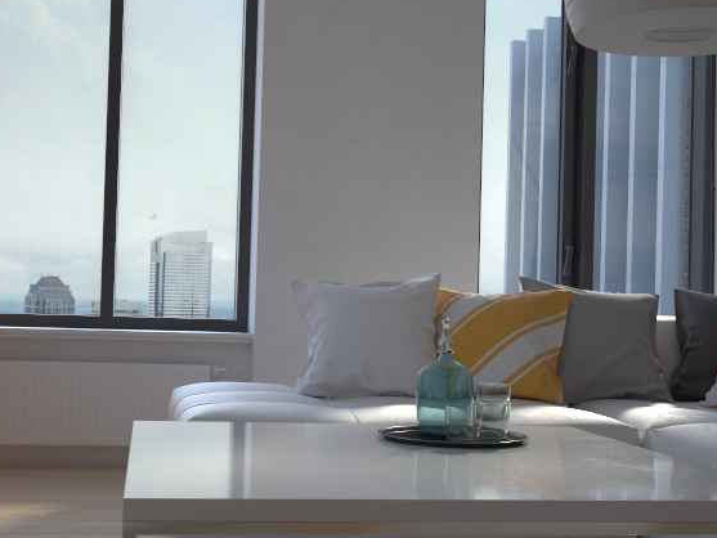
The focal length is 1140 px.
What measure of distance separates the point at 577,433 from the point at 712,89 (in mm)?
2376

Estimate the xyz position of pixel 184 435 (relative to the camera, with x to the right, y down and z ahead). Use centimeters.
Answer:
(-37, 36, 243)

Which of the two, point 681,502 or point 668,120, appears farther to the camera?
point 668,120

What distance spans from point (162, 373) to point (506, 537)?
2.13m

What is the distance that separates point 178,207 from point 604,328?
2.23 metres

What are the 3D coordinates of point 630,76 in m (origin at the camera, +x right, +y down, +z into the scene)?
(1.37, -0.97, 5.82)

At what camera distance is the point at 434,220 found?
5.13 metres

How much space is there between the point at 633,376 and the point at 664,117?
2.25 m

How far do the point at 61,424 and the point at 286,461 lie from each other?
3.02 metres

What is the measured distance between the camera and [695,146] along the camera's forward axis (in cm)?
583

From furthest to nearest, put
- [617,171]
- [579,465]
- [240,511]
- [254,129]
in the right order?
[617,171] > [254,129] > [579,465] > [240,511]

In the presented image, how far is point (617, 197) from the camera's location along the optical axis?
5.79 metres

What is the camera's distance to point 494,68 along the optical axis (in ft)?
18.7

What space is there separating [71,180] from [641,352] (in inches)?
108

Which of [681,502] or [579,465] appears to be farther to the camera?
[579,465]

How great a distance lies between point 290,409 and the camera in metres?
3.28

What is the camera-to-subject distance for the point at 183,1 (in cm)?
542

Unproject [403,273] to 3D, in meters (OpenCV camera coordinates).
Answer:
(0.20, 0.02, 5.10)

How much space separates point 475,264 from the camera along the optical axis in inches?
203

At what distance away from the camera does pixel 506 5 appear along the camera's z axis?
5708mm

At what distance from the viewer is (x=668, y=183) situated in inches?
230

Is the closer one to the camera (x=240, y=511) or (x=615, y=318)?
(x=240, y=511)

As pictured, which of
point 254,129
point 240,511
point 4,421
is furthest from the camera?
point 254,129
